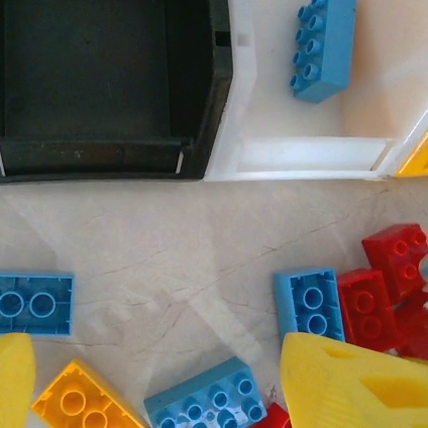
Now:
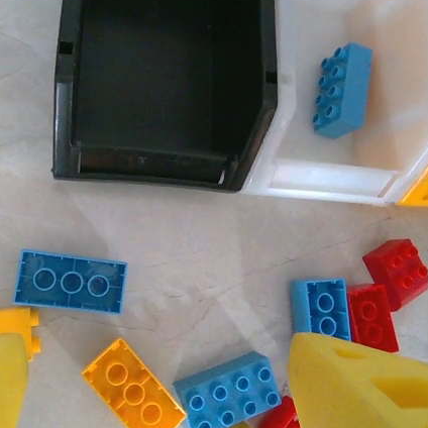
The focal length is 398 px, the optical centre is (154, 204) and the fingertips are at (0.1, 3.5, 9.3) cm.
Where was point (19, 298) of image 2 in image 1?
out of view
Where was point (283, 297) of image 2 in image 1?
[266, 292]
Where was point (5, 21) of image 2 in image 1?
out of view
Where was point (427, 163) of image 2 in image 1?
[427, 126]
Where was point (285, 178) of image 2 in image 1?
[256, 158]
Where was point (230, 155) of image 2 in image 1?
[185, 139]
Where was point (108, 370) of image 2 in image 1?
[62, 399]
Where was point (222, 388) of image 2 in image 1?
[197, 406]
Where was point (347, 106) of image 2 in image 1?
[329, 63]
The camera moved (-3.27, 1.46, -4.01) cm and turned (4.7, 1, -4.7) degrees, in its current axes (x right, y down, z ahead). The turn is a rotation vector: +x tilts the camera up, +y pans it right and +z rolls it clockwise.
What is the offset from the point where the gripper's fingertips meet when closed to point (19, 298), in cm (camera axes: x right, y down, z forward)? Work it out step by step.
Match in image 1: out of view, so can't triangulate
Depth by eye ~ 23.0 cm
Right of the camera = (x - centre x) * depth / focal length = (19 - 154) * 23.0 / 398 = -7.8 cm
Down from the camera = (y - centre y) * depth / focal length = (298 - 204) * 23.0 / 398 = 5.4 cm
Offset = (right, down, depth) - fingertips = (-7.8, 5.4, 23.0) - (0.1, 3.5, 9.3) = (-7.9, 1.9, 13.7) cm
Between the fingers? no
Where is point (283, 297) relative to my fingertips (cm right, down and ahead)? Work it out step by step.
Match in image 1: (266, 292)
Lens distortion: small
Corrected for the turn = (266, 292) rotated by (-4.7, -1, 4.7) degrees = (252, 335)
Disparity in y = 335 - 297 = 38 px
Pixels from centre = 335 - 204 = 131 px
Depth = (focal length * move down - pixels from centre * move ahead) / disparity = (398 * 1.46 - 131 * (-4.01)) / 38 = (581.08 - (-525.31)) / 38 = 1106.39 / 38 = 29.1 cm
Right of the camera ~ 9.6 cm
Down from the camera ~ 6.9 cm
Offset = (right, down, depth) - fingertips = (9.6, 6.9, 29.1) - (0.1, 3.5, 9.3) = (9.5, 3.4, 19.8) cm
Between the fingers? no
